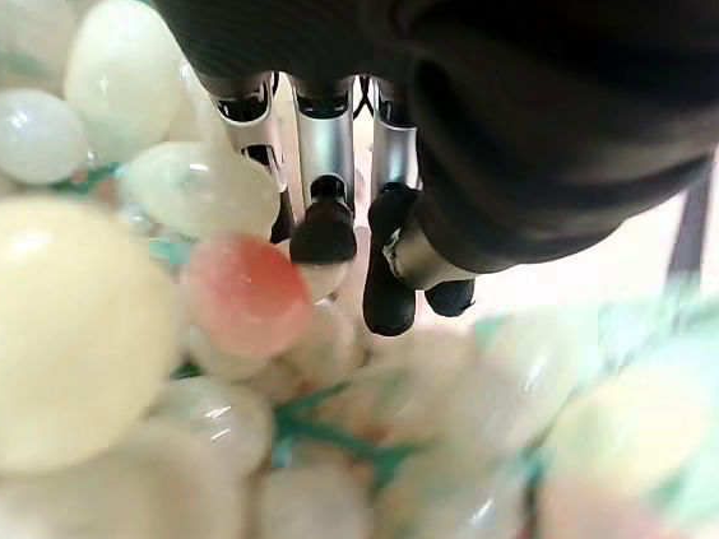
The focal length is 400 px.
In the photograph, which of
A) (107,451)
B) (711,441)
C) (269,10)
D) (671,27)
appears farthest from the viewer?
(711,441)

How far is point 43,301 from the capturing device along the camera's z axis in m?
0.089

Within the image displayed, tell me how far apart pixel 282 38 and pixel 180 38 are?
0.022m

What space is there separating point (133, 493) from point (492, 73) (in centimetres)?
10.5

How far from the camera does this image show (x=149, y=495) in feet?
0.289

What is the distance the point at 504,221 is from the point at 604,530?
0.078 m

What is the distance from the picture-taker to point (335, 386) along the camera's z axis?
0.402ft

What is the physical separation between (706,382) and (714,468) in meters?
0.033

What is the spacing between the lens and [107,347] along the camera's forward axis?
95 millimetres

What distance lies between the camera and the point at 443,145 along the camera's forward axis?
6.3 cm

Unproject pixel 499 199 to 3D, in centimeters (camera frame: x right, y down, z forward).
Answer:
(2.2, -1.1, 6.3)

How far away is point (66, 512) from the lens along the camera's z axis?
81 millimetres

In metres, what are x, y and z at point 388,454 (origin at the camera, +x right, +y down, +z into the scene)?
(0.008, 0.055, 0.116)

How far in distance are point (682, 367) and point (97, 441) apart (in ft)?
0.586

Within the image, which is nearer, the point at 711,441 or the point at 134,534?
the point at 134,534

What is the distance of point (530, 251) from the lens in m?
0.069

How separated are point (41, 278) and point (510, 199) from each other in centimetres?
10.1

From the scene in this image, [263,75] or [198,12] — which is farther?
[263,75]

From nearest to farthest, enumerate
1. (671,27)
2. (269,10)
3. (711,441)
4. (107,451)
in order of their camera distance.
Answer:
(671,27), (269,10), (107,451), (711,441)

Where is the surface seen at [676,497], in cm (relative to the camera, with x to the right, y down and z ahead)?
(7.7, 5.5, 9.4)

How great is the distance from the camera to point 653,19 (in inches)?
1.52

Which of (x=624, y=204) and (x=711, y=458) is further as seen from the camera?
(x=711, y=458)

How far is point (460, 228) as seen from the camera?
0.072 m
